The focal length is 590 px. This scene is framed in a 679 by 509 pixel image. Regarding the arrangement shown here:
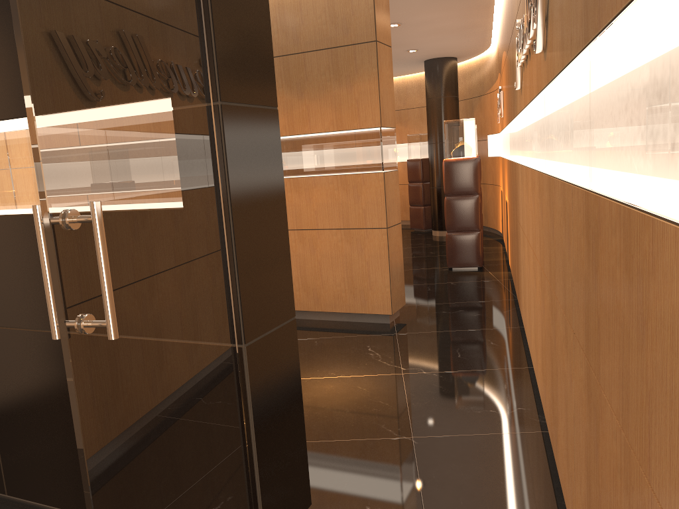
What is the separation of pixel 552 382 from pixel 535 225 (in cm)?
103

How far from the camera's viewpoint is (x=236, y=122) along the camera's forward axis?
212 cm

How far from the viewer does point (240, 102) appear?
7.03 ft

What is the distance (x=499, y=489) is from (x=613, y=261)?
1773mm

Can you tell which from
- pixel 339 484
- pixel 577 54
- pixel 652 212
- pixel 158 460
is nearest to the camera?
pixel 652 212

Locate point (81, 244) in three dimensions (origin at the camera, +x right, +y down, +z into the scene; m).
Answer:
(-0.59, -0.02, 1.35)

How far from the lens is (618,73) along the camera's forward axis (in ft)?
4.24

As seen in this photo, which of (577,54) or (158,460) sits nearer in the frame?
(158,460)

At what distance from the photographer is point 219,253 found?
6.75ft

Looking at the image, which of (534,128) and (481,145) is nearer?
(534,128)

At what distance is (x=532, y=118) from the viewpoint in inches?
138

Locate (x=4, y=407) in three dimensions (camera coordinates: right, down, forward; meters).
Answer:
(-1.60, 0.73, 2.82)

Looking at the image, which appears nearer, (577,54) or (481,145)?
(577,54)

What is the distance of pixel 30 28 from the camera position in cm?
122

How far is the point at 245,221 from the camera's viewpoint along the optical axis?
2.17 metres

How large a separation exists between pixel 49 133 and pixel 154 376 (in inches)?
28.1

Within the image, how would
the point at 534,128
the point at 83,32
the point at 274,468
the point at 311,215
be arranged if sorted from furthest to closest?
the point at 311,215, the point at 534,128, the point at 274,468, the point at 83,32

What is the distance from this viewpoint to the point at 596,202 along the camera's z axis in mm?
1565

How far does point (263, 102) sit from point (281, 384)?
1.13 meters

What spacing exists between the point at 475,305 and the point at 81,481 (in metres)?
4.31

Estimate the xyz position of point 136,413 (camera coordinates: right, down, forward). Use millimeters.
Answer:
(-533, 418, 1547)

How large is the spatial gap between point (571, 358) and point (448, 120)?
599 cm

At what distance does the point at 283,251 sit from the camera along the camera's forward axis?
2432 millimetres
